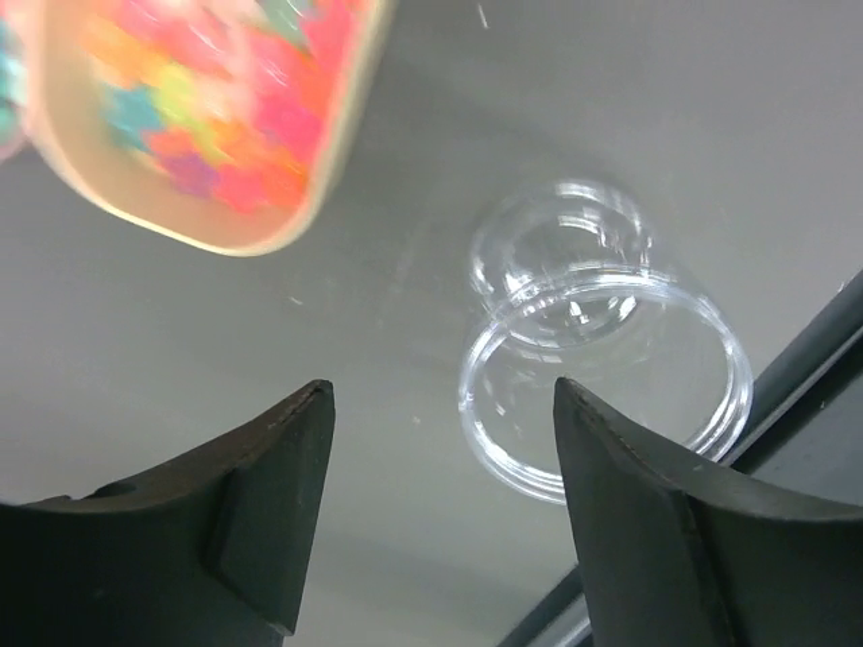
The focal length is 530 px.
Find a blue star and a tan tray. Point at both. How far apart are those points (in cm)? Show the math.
Blue star: at (132, 115), depth ~ 20.3 cm
Tan tray: at (70, 135), depth ~ 19.0 cm
Offset across the image ~ 2.0 cm
Depth offset = 20.3 - 19.0 = 1.3 cm
Total distance = sqrt(offset across the image**2 + depth offset**2) = sqrt(2.0**2 + 1.3**2) = 2.4 cm
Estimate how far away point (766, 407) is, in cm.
27.8
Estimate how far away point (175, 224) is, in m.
0.202
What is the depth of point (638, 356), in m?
0.263
